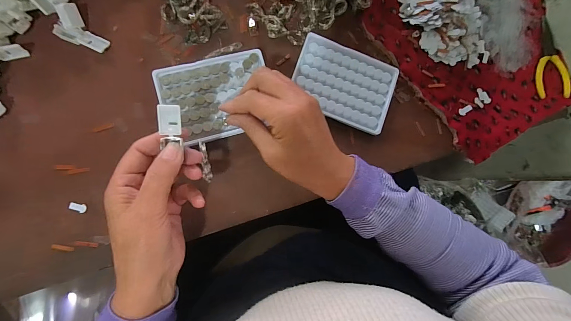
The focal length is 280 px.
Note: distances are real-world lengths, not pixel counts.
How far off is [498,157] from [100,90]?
70.0 cm

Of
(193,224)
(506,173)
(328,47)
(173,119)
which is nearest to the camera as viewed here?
(173,119)

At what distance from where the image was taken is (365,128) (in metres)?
0.356

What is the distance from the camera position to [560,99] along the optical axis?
1.320 feet

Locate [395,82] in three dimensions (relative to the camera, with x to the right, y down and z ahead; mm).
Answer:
(145, -103, 365)

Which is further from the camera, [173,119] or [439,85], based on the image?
[439,85]

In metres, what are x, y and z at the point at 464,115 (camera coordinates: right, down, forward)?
(0.245, -0.062, 0.380)

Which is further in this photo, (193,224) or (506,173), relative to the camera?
(506,173)

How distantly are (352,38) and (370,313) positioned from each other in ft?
1.062

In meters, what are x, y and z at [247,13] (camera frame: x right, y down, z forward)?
(-0.049, -0.190, 0.358)

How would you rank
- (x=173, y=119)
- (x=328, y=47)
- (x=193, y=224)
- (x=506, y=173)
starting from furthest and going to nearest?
(x=506, y=173), (x=328, y=47), (x=193, y=224), (x=173, y=119)

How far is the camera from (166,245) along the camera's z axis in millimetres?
246

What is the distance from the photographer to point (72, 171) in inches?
12.57

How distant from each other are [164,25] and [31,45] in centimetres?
15.0

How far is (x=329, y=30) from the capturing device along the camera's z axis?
0.370 metres

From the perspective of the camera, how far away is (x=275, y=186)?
0.344 m

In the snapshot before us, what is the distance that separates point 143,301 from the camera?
0.237 m

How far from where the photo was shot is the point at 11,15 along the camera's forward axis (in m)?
0.302

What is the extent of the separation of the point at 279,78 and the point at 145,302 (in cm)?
23.6

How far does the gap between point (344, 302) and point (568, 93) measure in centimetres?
45.2

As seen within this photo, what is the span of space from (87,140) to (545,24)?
2.128ft

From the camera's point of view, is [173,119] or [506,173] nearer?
[173,119]

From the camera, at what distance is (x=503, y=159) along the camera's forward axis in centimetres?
55.8
